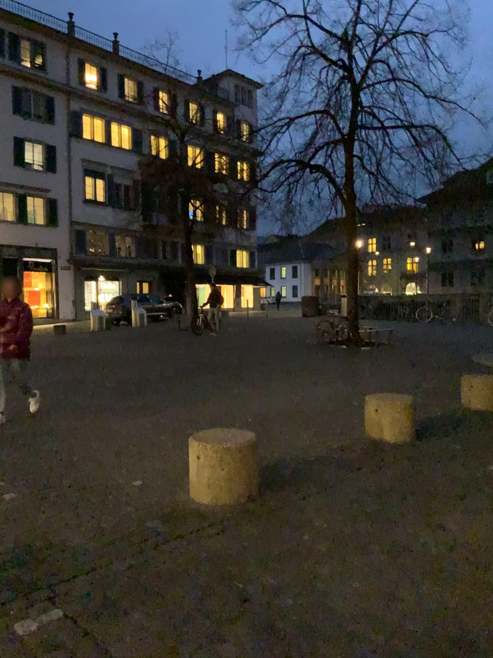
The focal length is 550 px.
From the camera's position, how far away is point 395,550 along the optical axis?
3000 millimetres

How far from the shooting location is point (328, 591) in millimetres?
2570

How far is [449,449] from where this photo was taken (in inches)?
193

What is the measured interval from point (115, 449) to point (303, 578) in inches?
101

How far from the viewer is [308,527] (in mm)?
3293

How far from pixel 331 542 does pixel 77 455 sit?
248 cm

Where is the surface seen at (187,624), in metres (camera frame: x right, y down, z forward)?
(-0.24, 1.27, 2.29)

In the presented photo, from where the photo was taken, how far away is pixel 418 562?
9.38 ft

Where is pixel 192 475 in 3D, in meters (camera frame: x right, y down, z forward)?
(-0.36, 1.04, 3.71)

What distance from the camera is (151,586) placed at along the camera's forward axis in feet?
8.51

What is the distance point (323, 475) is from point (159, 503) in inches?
52.1

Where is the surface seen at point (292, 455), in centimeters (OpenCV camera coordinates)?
(41, 117, 478)

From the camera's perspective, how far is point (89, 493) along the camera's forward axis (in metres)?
3.79

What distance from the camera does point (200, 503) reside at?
3.62m

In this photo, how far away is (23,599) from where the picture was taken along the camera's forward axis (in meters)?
2.47
